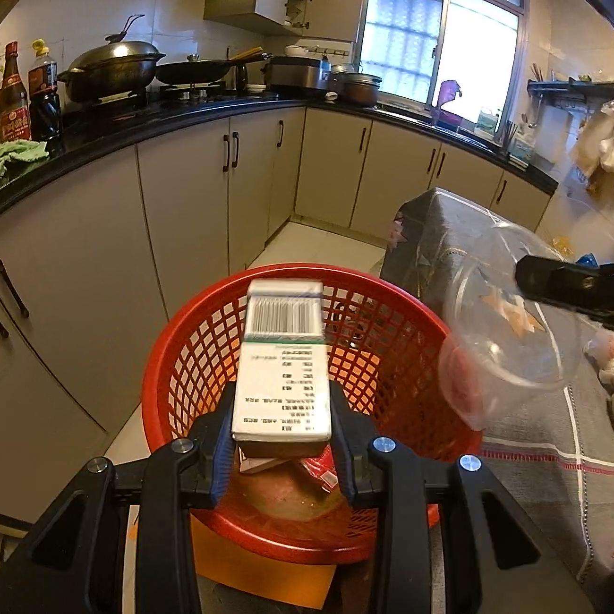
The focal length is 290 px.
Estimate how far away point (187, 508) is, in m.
0.058
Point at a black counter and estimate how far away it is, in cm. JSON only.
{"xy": [106, 132], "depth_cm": 41.3}
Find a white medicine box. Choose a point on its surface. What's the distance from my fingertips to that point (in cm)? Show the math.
Where the fingertips would meet: at (283, 389), depth ≈ 13.1 cm
White medicine box: at (284, 364), depth ≈ 10.9 cm
Forward = object depth - fingertip depth = 10.9 - 13.1 = -2.2 cm
Right of the fingertips ≈ 0.0 cm
Down from the fingertips ≈ -1.6 cm
Distance = √(forward² + right² + down²) = √((-2.2)² + 0.0² + (-1.6)²) = 2.7 cm
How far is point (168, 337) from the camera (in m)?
0.168
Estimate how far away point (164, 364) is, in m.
0.159
